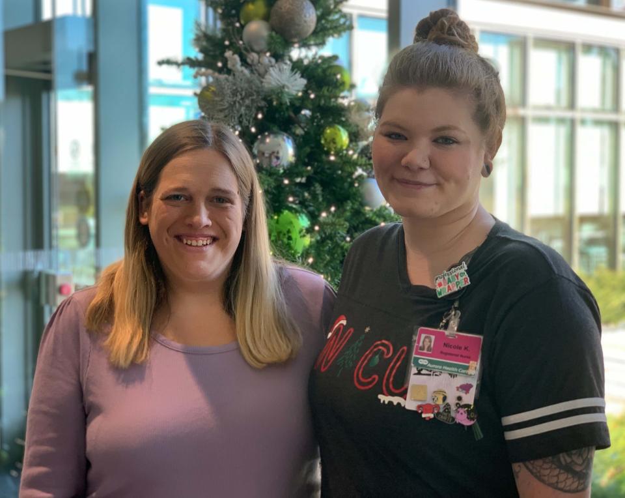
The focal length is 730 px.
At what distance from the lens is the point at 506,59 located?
372 cm

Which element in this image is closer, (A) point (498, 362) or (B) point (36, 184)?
(A) point (498, 362)

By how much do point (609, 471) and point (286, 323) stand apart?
7.15 ft

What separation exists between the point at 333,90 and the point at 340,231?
53 centimetres

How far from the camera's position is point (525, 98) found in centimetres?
374

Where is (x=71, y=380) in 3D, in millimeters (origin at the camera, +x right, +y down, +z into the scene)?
(-558, 303, 1681)

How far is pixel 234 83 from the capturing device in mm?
2623

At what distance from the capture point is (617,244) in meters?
3.58

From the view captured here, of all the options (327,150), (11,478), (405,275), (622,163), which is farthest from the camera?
(11,478)

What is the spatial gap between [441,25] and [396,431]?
836 mm

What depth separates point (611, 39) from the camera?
11.4 ft

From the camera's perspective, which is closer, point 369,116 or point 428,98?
point 428,98

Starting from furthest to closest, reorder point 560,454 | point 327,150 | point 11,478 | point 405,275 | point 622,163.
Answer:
point 11,478 > point 622,163 > point 327,150 > point 405,275 > point 560,454

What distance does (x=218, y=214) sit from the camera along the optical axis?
1.73 m

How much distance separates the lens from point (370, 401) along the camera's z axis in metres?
1.50

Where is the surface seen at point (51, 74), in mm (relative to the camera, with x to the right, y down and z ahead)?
(-1847, -1230, 5133)

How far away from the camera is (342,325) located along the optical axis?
67.1 inches

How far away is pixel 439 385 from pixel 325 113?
1557mm

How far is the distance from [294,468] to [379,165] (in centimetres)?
76

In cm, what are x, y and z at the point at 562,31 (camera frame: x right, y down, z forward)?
(123, -107, 357)

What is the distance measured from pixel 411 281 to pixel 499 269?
243 millimetres

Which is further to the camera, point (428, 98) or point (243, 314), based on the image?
point (243, 314)

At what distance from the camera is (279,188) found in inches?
104
